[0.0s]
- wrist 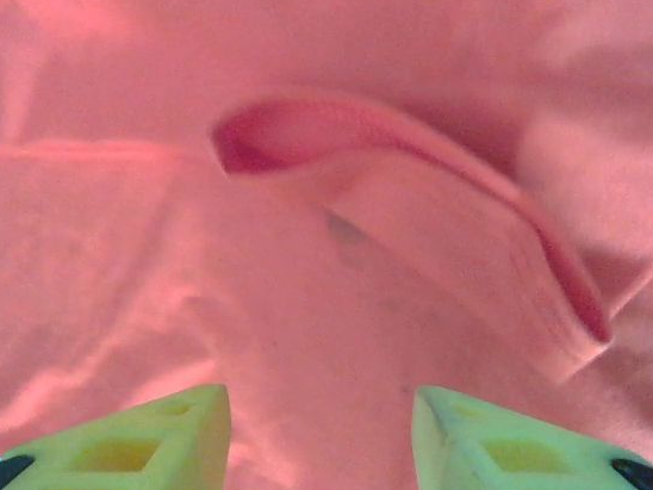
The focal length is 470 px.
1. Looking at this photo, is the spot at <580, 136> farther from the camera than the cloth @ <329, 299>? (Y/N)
N.
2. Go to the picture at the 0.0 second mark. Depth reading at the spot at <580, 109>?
14.8 centimetres.
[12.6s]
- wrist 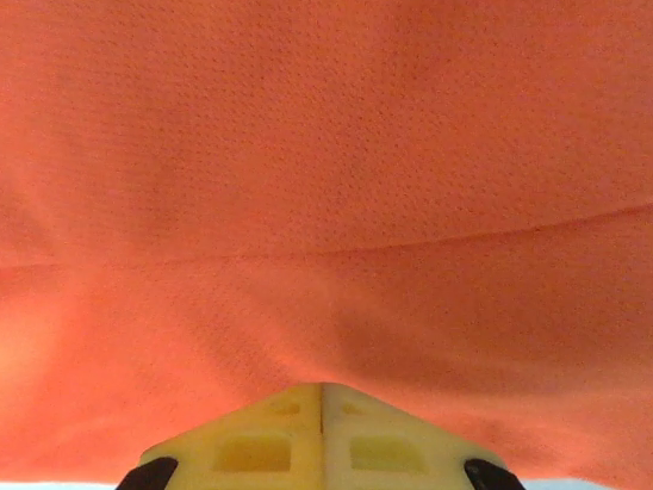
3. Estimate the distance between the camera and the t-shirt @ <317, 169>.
9.3 centimetres.
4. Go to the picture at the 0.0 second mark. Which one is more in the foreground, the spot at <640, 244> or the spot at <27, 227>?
The spot at <640, 244>.
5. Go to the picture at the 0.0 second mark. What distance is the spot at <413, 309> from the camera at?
18.7 centimetres.
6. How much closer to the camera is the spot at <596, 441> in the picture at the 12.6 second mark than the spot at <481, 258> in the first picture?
6.0 centimetres.
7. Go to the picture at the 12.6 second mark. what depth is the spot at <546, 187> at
8.8 centimetres.
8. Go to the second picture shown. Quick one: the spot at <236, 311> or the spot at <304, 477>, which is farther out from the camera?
The spot at <236, 311>.
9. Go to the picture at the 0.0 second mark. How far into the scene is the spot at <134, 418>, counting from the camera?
7.5 centimetres.
